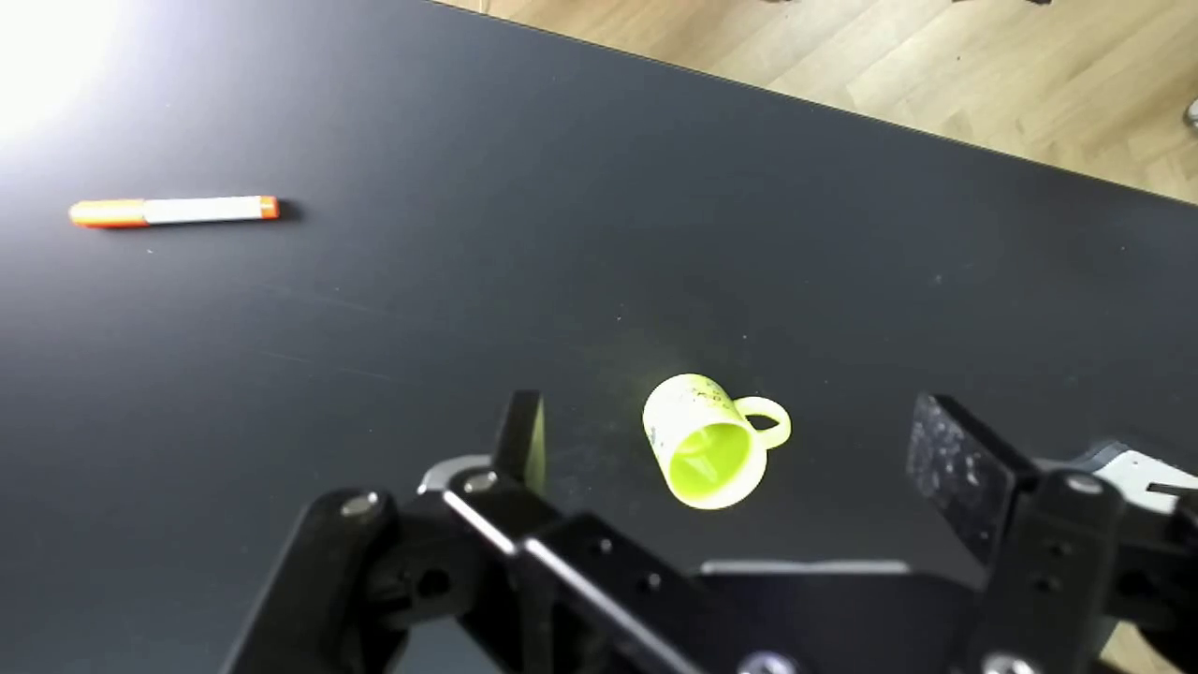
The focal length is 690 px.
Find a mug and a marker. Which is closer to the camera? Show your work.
Mug: at (688, 407), depth ≈ 56.7 cm
Marker: at (175, 212), depth ≈ 51.3 cm
Comparison: 51.3 < 56.7
Answer: marker
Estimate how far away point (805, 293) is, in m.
0.630
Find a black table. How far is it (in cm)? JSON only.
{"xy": [449, 300], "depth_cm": 58.2}
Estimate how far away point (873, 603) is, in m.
0.090
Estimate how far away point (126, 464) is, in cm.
58.7
